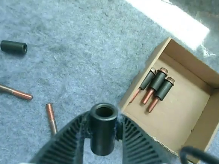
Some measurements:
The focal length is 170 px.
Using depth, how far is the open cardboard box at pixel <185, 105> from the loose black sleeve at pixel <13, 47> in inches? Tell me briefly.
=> Close to 12.5 inches.
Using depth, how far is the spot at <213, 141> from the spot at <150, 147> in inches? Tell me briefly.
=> Close to 12.0 inches.
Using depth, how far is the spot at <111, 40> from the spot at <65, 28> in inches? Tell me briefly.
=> Close to 3.3 inches.
